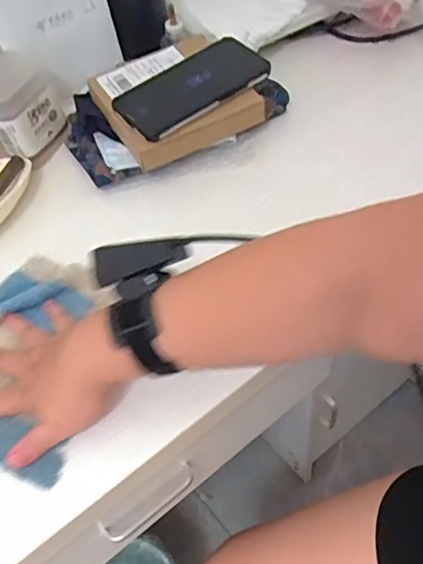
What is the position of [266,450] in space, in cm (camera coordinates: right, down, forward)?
(12.8, 39.1, 109.5)

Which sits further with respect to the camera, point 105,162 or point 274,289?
point 105,162

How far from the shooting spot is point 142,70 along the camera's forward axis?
61.4cm

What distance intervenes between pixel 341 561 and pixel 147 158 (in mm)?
460

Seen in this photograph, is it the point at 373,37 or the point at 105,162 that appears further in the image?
the point at 373,37

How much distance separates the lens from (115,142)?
1.917 ft

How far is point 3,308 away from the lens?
18.86 inches

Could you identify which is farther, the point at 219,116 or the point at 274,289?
the point at 219,116

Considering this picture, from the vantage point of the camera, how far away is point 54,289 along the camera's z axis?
0.483 metres

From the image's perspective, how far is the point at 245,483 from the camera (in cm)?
105.7

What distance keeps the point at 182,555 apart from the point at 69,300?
29.89 inches

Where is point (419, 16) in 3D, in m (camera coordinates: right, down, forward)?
(0.247, -0.302, 0.636)

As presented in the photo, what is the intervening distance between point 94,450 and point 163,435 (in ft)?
0.183

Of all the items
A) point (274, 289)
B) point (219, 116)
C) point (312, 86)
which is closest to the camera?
point (274, 289)

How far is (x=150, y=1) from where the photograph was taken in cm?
65.6

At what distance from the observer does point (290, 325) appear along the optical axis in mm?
309

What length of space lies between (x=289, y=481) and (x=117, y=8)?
91.5 cm

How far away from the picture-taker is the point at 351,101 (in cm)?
61.9

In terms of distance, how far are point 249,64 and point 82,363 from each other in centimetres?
39.3

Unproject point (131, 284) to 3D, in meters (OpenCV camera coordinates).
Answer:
(-0.056, 0.006, 0.370)

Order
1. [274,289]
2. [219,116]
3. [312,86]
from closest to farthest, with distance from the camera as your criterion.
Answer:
[274,289] → [219,116] → [312,86]

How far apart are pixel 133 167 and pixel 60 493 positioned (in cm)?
34.1

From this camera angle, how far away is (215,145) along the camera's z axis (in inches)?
22.73
